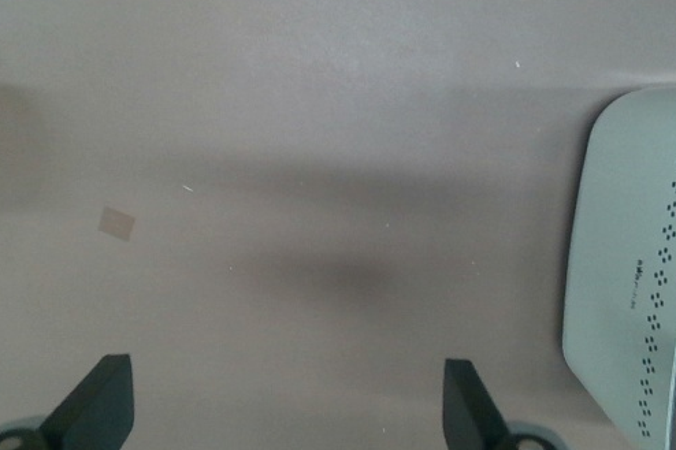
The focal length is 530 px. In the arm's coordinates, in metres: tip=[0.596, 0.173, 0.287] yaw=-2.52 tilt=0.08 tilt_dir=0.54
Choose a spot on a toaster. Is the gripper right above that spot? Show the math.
Toaster: pixel (663, 296)
Where the gripper would land: (337, 211)
Error right in the picture: about 0.189 m
Error up in the picture: about -0.022 m
Picture right, in the arm's axes = (cos(yaw), sin(yaw)) = (cos(-2.52), sin(-2.52)) = (-0.813, -0.582)
Picture up, in the arm's axes = (-sin(yaw), cos(yaw)) = (0.582, -0.813)
Move = error right * picture right + error up * picture up = 0.189 * (-0.813, -0.582) + (-0.022) * (0.582, -0.813) = (-0.166, -0.092) m
Goal = tip + move = (0.596, 0.173) + (-0.166, -0.092) = (0.430, 0.081) m
Distance to move = sqrt((-0.166)^2 + (-0.092)^2) = 0.190 m
Lined up (within 0.02 m)? 0.190 >= 0.02, so no
